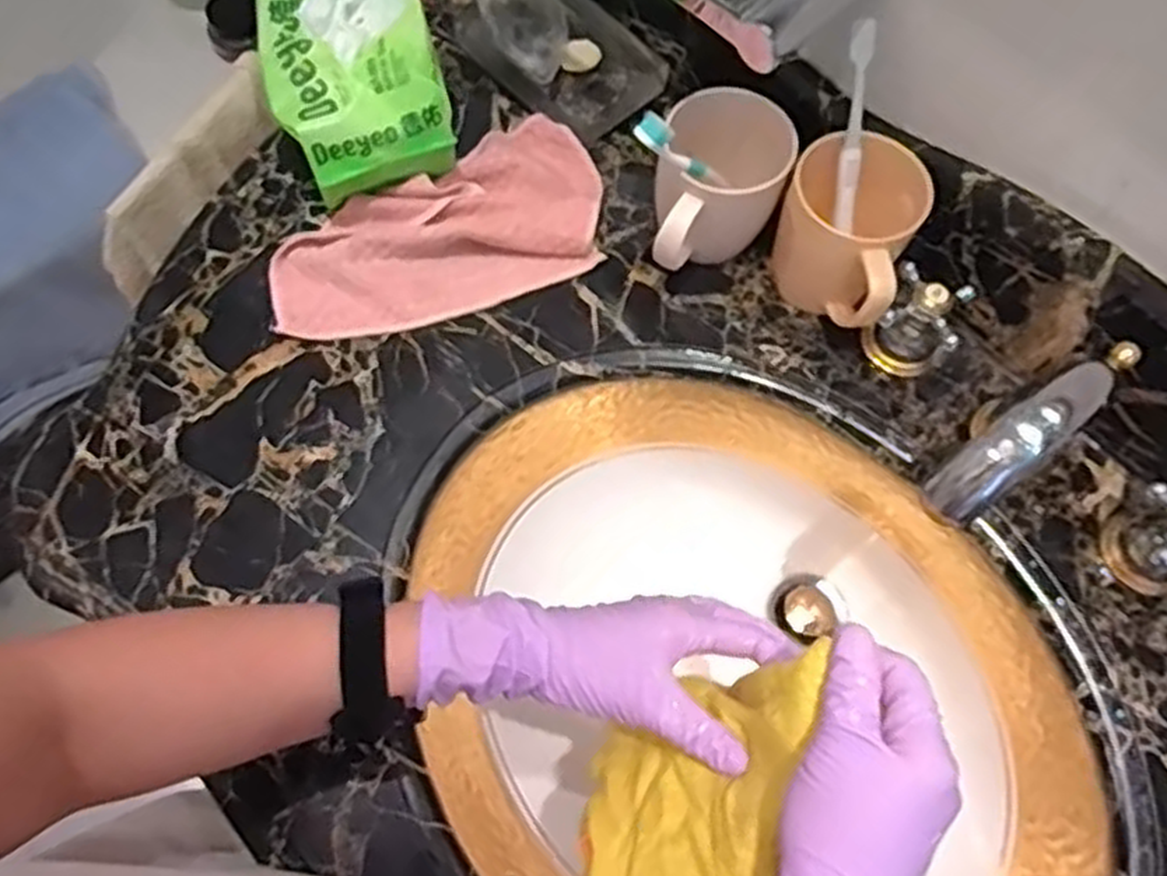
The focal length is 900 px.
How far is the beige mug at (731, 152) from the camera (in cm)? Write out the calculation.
Opposite edges: (722, 86), (722, 263)
Physical span ≈ 12.2 cm
Apparent span = 263 - 86 = 177 px
Depth = focal length × physical span / apparent span = 900 × 12.2 / 177 = 62.0 cm
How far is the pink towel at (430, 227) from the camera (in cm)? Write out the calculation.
Opposite edges: (273, 321), (601, 177)
Physical span ≈ 26.0 cm
Apparent span = √((601 - 273)² + (321 - 177)²) = 358 px
Depth = focal length × physical span / apparent span = 900 × 26.0 / 358 = 65.4 cm
